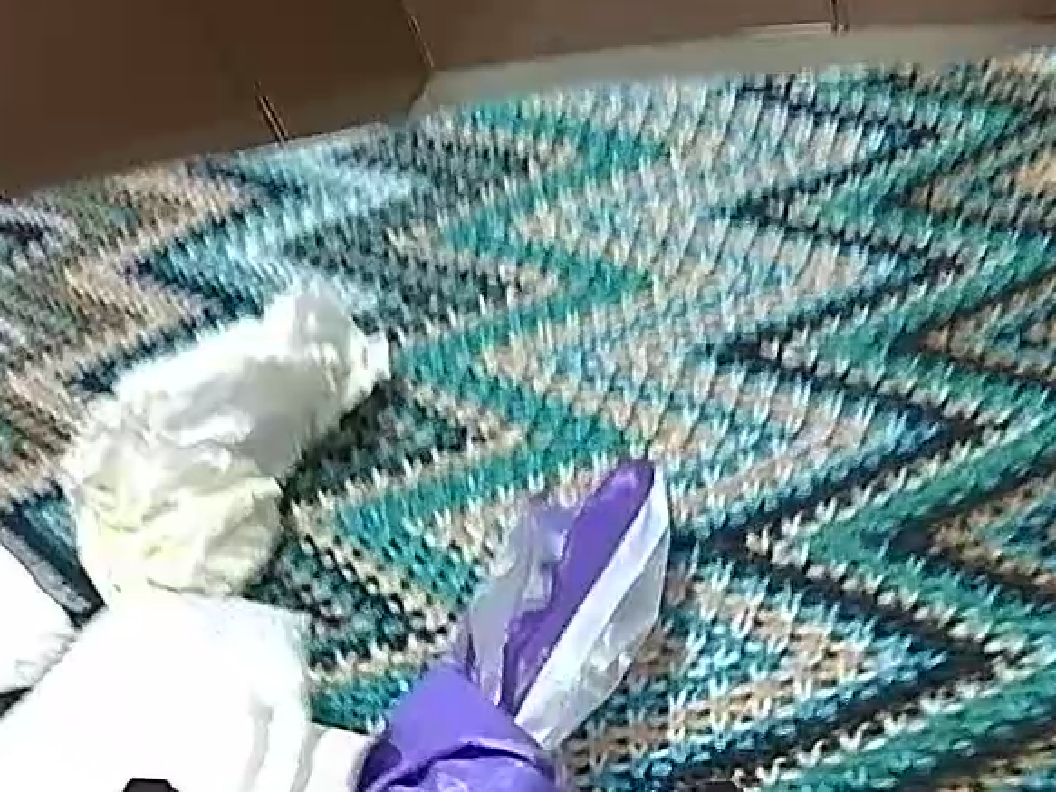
> What does the collected trash at pixel <172, 468> measure lengthwise? Roughly is fine. Reply in plain English.
Looks like 7 centimetres.
> What's the z-distance of the collected trash at pixel <172, 468> from the camera? Roughly is fine. Reply in plain English.
The camera is 20 centimetres from the collected trash at pixel <172, 468>.
> will need to grip the collected trash at pixel <172, 468>, how wide is it
Roughly is fine. Reply in plain English.
roughly 4 centimetres
